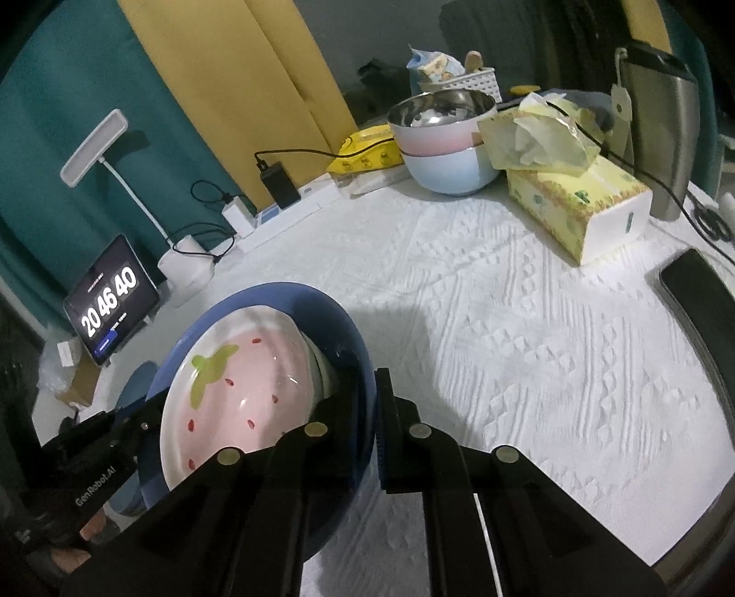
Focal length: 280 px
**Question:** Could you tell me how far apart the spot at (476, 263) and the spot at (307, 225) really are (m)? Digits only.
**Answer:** 0.26

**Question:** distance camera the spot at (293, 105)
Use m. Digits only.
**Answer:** 0.35

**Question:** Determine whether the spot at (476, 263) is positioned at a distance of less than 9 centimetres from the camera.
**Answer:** No.

